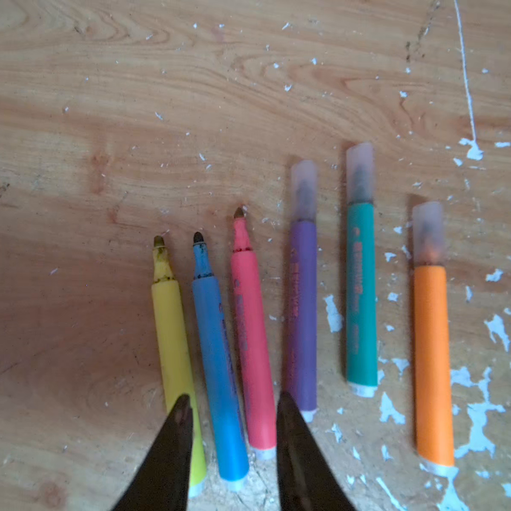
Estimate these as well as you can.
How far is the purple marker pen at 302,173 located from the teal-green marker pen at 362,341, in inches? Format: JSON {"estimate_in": 3.7}
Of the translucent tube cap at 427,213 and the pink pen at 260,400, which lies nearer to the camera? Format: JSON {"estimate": "pink pen"}
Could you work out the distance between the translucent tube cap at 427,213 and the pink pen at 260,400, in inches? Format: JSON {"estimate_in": 5.5}
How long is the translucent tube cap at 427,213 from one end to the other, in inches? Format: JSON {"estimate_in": 1.4}
